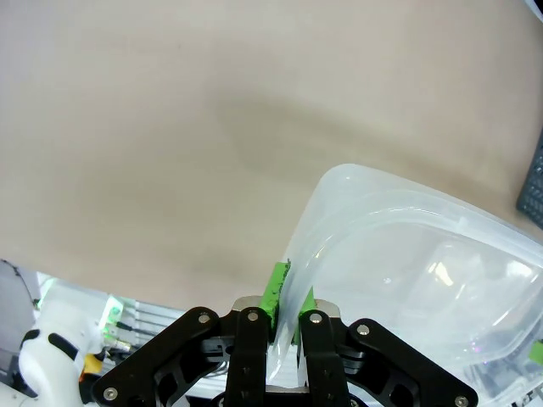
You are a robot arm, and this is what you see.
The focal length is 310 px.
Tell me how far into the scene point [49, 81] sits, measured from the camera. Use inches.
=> Close to 10.5in.
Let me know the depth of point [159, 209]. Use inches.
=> The depth is 13.7in.
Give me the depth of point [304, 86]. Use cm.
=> Depth: 30.7cm.
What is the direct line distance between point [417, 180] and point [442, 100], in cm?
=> approx 10.8cm
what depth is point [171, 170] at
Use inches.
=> Approximately 13.0in.
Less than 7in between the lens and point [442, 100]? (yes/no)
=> no
